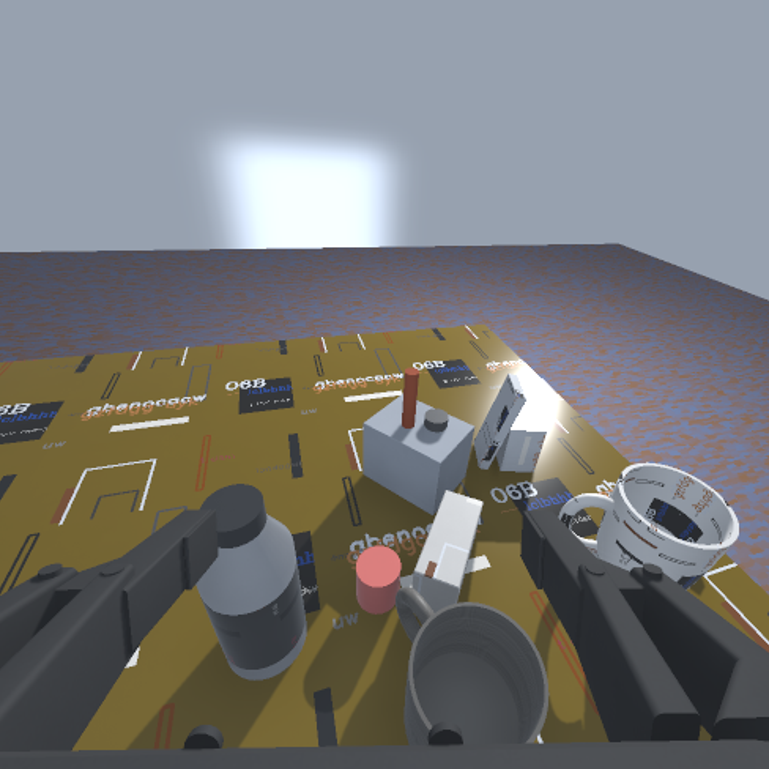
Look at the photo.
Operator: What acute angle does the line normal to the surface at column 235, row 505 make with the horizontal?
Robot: 90 deg
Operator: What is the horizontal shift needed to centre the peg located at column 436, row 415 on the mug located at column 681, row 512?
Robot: 0.19 m
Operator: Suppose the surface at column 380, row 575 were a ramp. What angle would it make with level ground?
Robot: 0 deg
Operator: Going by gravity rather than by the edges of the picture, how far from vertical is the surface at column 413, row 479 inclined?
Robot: 0 deg
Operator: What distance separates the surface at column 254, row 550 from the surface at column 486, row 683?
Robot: 0.18 m
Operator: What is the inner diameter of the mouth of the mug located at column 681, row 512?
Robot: 0.07 m
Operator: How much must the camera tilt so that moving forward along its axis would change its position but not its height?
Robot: 33 deg
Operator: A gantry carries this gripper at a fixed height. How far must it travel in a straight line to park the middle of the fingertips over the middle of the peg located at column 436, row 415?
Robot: 0.21 m
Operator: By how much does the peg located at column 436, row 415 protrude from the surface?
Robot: 0.01 m
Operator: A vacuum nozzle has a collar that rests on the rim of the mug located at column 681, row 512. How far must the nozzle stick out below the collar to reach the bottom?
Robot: 0.09 m
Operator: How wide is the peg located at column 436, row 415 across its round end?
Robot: 0.02 m
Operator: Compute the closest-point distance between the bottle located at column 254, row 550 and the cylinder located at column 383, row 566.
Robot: 0.04 m
